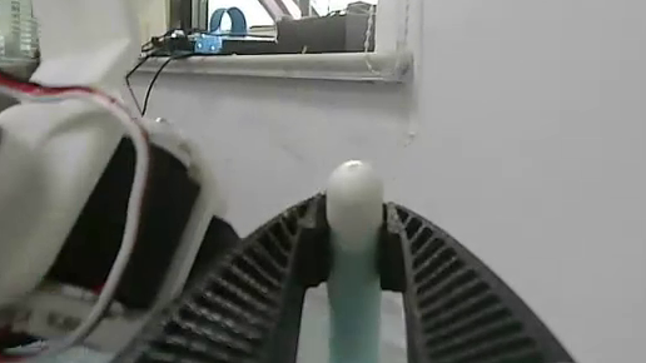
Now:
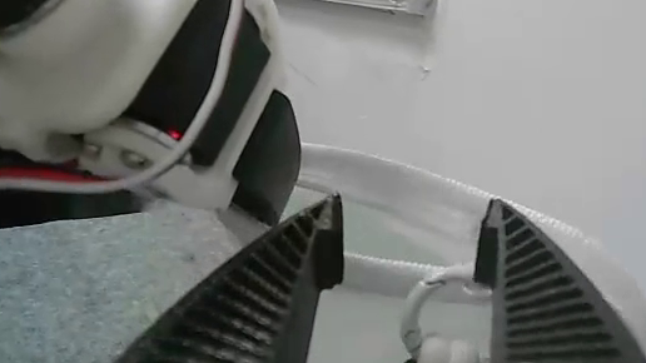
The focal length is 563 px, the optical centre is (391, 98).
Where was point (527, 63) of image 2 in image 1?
[507, 118]
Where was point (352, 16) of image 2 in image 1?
[333, 90]
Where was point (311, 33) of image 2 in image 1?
[295, 110]
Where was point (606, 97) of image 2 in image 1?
[587, 143]
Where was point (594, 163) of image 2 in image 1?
[586, 211]
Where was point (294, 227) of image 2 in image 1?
on the gripper
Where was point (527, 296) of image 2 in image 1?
on the gripper
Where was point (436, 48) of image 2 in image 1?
[418, 112]
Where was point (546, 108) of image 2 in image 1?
[532, 160]
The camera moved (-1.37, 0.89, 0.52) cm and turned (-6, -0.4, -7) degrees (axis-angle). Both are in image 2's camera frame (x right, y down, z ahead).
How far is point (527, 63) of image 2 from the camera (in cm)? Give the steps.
Match in image 1: (507, 118)
Lens distortion: small
Without the rotation = (507, 118) rotated by (6, 0.4, 7) degrees = (511, 73)
Disparity in x = 511 − 527 = -16 px
Pixels from centre = 511 − 391 = 120 px
Depth = (focal length × move right − pixels from centre × move ahead) / disparity = (563 × (-1.37) − 120 × 0.52) / (-16) = (-771.31 − 62.4) / (-16) = -833.71 / (-16) = 52.1 cm
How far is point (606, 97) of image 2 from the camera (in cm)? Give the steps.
Match in image 1: (587, 143)
Lens distortion: small
Without the rotation = (587, 143) rotated by (6, 0.4, 7) degrees = (587, 108)
Disparity in x = 587 − 606 = -19 px
Pixels from centre = 587 − 391 = 196 px
Depth = (focal length × move right − pixels from centre × move ahead) / disparity = (563 × (-1.37) − 196 × 0.52) / (-19) = (-771.31 − 101.92) / (-19) = -873.23 / (-19) = 46.0 cm
